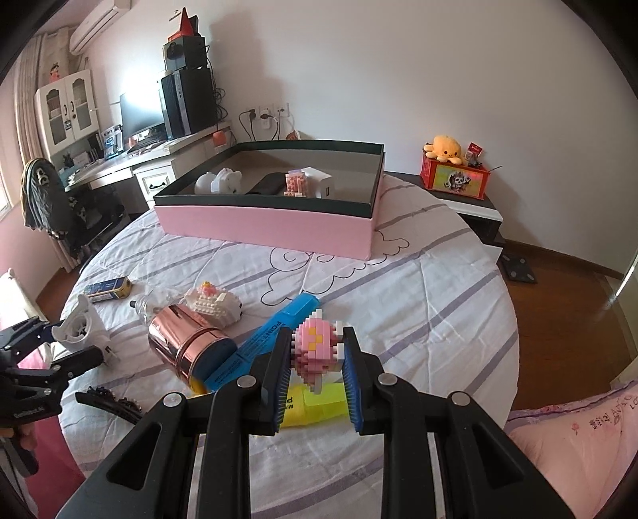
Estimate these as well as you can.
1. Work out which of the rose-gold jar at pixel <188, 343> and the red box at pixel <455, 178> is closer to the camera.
The rose-gold jar.
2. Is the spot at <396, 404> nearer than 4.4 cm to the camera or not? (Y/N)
N.
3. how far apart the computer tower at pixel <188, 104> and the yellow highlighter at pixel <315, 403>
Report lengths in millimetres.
1332 mm.
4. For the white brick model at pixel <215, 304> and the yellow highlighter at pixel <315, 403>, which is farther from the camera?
The white brick model.
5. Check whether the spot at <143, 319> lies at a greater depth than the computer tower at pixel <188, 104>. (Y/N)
N.
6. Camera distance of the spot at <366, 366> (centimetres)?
9.0 cm.
